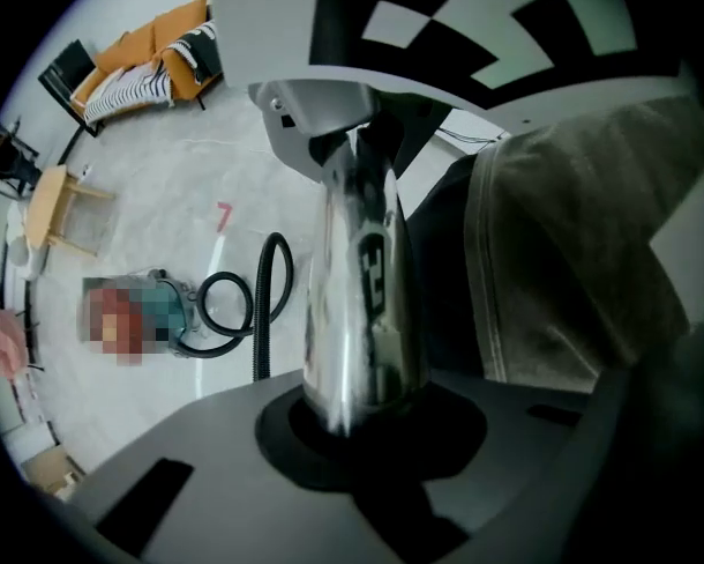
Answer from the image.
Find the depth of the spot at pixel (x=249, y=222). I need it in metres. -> About 0.780 m
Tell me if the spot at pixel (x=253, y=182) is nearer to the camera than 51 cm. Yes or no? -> No
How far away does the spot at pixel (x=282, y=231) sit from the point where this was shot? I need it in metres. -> About 0.814 m
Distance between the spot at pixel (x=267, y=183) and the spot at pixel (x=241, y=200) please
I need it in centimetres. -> About 16.0 cm
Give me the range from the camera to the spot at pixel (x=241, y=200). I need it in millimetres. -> About 772 mm
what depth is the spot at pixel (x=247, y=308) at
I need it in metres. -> About 0.752 m
